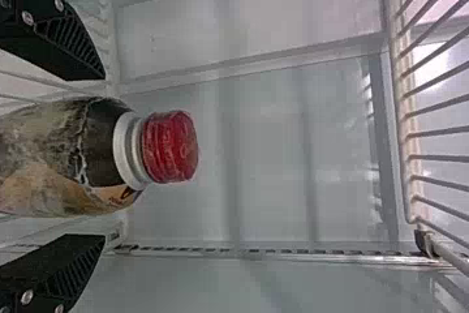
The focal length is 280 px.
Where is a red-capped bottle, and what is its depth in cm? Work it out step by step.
Location: (50, 157)
Edges: (85, 97), (85, 214)
Apparent span = 214 - 97 = 117 px
True span ≈ 6.3 cm
Distance = focal length * true span / apparent span = 280 * 6.3 / 117 = 15.1 cm
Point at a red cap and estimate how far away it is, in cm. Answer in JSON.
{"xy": [168, 148], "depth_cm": 13.4}
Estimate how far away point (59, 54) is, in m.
0.137
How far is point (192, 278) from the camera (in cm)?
22.1
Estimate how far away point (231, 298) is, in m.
0.184
